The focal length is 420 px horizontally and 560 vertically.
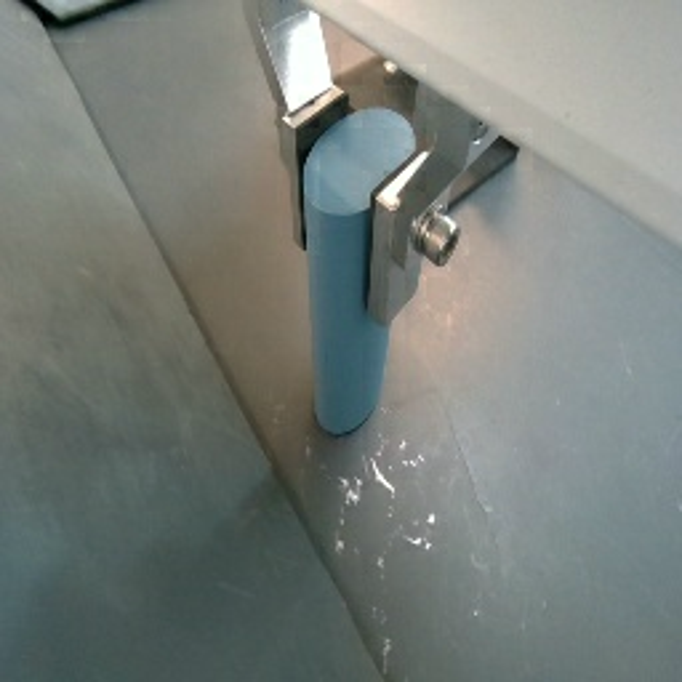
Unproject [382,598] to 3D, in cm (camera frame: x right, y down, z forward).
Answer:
(2.0, 7.8, 16.8)

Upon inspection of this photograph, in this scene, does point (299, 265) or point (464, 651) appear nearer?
point (464, 651)

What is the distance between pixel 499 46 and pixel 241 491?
0.445ft

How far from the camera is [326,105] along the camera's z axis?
132mm

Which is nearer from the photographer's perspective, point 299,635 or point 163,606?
point 163,606

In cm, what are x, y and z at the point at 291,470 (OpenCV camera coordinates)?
(-1.9, 4.4, 18.9)

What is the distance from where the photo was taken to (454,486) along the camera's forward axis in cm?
18.8

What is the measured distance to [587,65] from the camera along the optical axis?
0.197 feet

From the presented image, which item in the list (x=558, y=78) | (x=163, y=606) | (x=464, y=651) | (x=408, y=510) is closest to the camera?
(x=558, y=78)

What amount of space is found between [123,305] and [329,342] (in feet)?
0.308

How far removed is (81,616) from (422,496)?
132mm

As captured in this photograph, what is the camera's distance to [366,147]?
0.427 ft

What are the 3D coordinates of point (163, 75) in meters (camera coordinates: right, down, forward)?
(-0.129, -0.151, 0.314)

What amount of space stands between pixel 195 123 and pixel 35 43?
12.2 centimetres

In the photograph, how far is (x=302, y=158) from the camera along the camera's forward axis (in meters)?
0.133

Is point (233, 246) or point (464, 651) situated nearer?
point (464, 651)

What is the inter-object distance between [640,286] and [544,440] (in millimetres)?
106

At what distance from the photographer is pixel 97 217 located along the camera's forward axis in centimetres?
20.8

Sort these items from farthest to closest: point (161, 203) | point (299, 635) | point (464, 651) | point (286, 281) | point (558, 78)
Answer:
point (161, 203) > point (286, 281) > point (464, 651) > point (299, 635) > point (558, 78)

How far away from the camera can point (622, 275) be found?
0.794 ft

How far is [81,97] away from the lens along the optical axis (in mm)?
300

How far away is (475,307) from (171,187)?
0.194m

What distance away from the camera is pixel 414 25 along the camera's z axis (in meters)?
0.077
